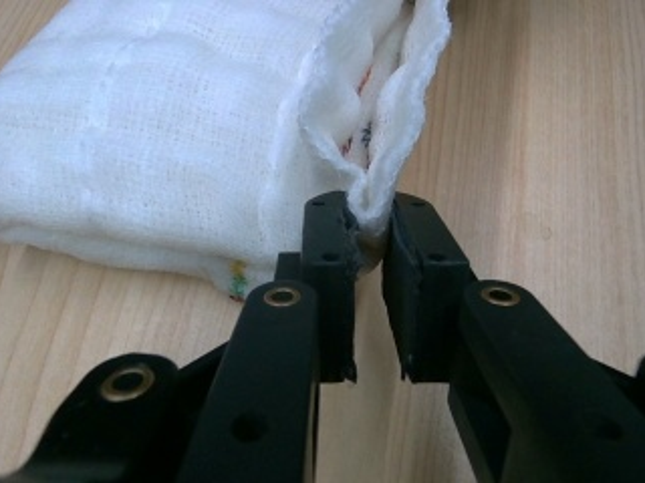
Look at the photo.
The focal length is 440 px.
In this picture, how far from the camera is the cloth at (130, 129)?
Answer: 11.7 centimetres
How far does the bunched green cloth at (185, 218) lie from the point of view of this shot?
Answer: I can't tell, because I don't see any bunched green cloth.
